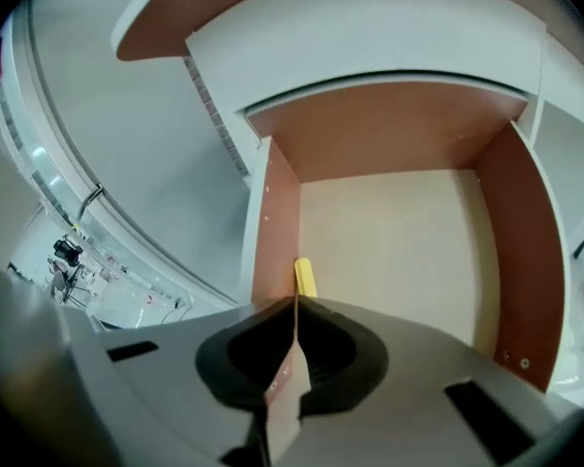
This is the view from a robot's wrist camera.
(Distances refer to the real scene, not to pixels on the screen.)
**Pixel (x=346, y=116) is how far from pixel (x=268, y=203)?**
About 10.8 cm.

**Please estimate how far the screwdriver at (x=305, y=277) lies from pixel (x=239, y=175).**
About 70.0 cm.

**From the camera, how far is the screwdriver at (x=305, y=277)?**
About 17.9 cm.

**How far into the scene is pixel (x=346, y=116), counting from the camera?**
About 11.4 cm.

